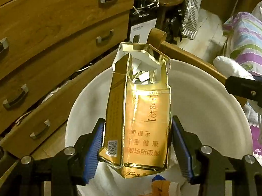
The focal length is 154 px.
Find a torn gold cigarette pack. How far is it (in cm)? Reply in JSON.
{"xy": [139, 119], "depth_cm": 9.9}
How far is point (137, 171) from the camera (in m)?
0.08
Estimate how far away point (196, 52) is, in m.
1.23
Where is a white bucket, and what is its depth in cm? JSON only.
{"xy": [217, 98], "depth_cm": 22.4}
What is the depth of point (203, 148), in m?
0.07
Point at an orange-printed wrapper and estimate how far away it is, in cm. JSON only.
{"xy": [159, 195], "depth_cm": 20.4}
